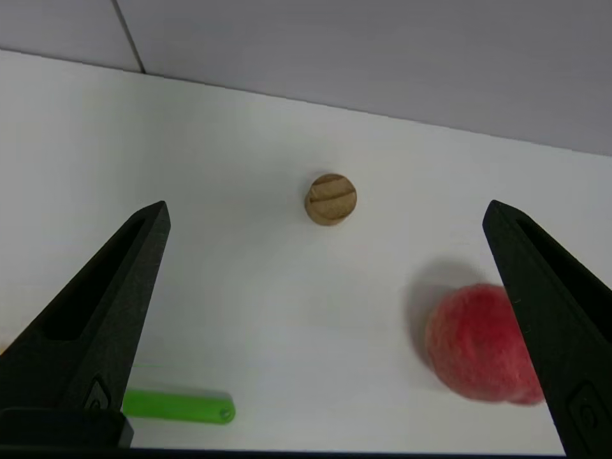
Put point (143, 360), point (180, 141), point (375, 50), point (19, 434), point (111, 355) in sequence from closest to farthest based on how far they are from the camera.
point (19, 434) → point (111, 355) → point (375, 50) → point (143, 360) → point (180, 141)

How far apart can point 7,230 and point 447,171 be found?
317mm

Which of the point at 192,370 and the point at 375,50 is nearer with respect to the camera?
the point at 375,50

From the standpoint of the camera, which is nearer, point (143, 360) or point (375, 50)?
point (375, 50)

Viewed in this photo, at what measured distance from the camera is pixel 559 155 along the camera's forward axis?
1.117 feet

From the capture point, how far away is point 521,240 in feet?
0.33

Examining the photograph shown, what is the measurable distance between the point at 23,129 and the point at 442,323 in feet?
1.01

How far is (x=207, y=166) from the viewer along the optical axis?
0.30m

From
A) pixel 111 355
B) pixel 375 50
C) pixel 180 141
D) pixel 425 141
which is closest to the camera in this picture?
pixel 111 355

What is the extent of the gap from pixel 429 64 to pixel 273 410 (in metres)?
0.24

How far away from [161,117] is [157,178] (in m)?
0.05

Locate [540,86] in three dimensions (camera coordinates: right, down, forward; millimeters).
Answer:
(145, -89, 261)

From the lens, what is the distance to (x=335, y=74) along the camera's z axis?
10.77 inches

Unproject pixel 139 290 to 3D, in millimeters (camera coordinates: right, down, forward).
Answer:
(-40, 15, 97)

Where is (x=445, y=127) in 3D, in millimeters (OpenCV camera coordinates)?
(109, -80, 328)

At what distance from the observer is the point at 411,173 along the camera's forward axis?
0.32 meters

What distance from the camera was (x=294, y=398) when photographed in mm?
275

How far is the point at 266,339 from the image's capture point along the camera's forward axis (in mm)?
280

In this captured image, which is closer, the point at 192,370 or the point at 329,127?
the point at 192,370

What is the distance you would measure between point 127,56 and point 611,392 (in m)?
0.31

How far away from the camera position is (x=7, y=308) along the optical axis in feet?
0.85

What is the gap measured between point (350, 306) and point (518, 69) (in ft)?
0.59

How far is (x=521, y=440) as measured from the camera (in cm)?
29.1
